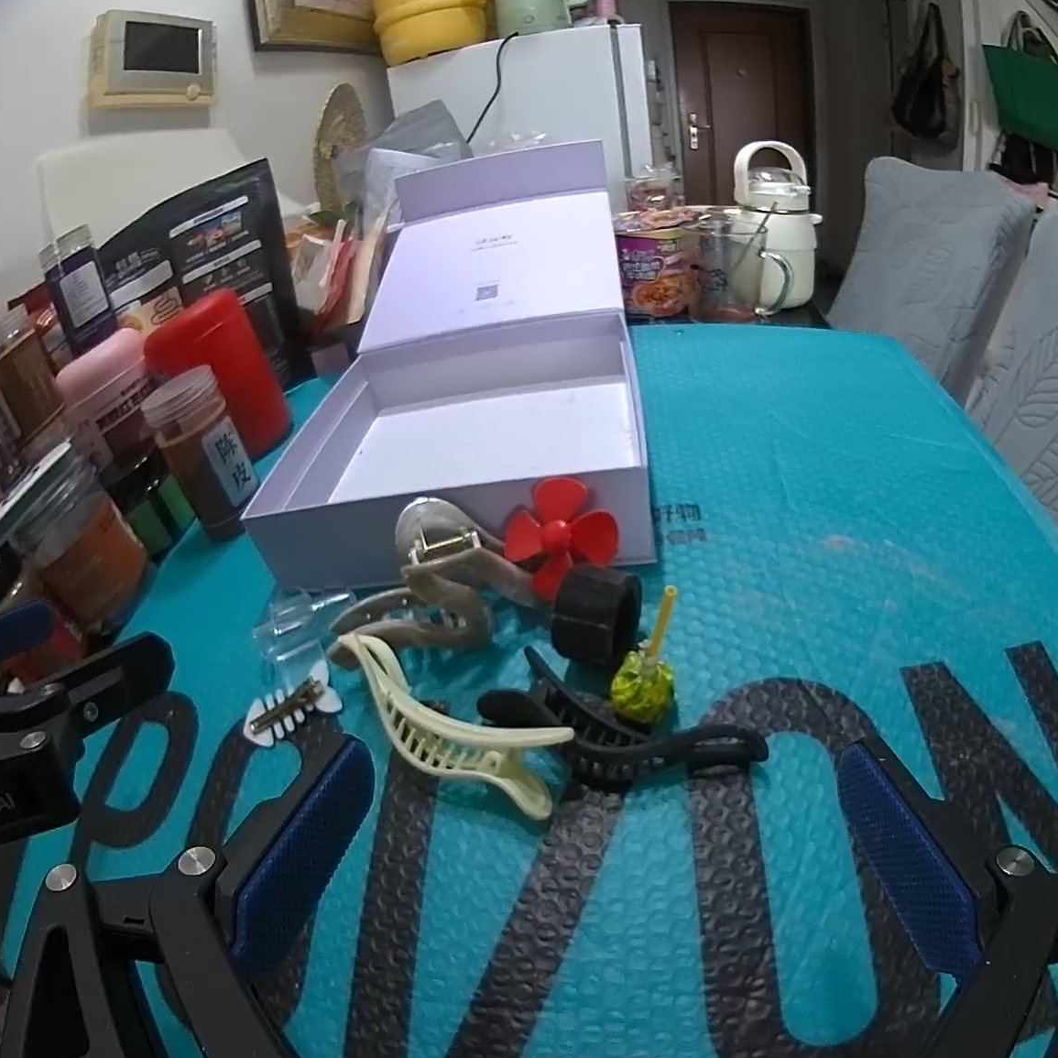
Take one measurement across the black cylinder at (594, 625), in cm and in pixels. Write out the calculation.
True size: about 4.2 cm
Opposite edges: (581, 666), (612, 569)
Size in pixels = sqrt((612 - 581)^2 + (666 - 569)^2) = 102 px
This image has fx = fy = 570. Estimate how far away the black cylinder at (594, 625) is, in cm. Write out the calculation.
Distance = focal length * true size / size in pixels = 570 * 4.2 / 102 = 23.5 cm
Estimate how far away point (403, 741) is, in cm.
20.6
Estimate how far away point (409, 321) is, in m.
0.422
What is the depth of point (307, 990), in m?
0.143
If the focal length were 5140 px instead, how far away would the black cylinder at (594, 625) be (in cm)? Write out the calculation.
Distance = focal length * true size / size in pixels = 5140 * 4.2 / 102 = 211.6 cm
